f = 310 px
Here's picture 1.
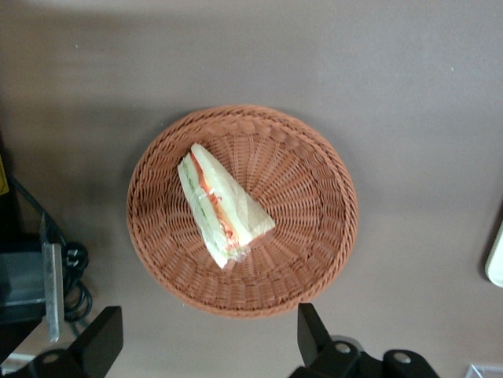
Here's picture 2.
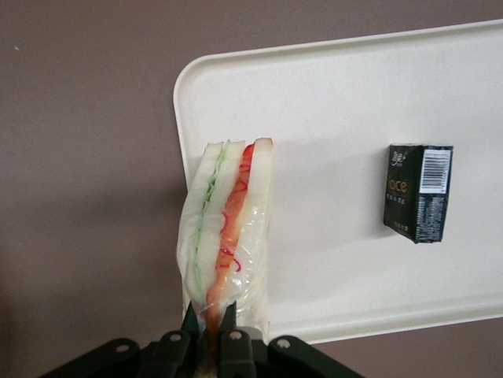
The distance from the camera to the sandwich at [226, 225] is 0.15 metres.
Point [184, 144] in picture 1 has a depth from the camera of 0.38 metres.
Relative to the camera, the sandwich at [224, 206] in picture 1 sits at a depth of 0.33 metres.
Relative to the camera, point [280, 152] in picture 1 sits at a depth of 0.40 metres.
